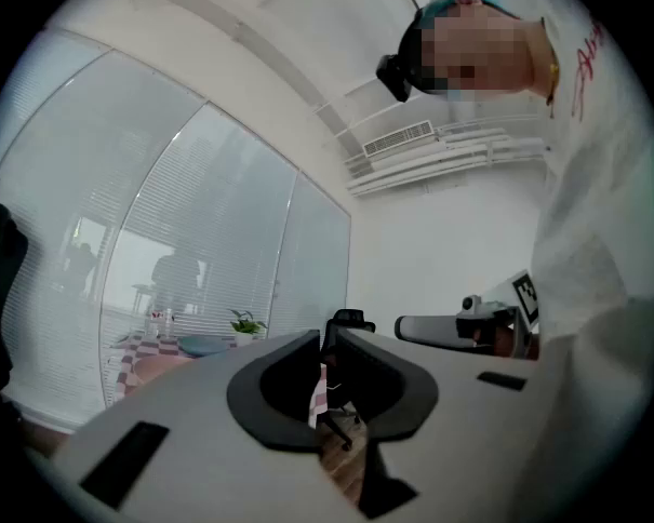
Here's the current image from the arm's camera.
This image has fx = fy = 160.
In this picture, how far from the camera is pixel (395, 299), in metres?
1.836 m
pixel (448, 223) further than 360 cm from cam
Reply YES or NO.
NO
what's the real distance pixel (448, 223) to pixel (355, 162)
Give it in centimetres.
166.4 cm
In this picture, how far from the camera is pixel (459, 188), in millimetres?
1754 mm
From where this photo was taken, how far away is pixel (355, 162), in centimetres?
234.7 cm
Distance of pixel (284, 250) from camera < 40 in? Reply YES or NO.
NO
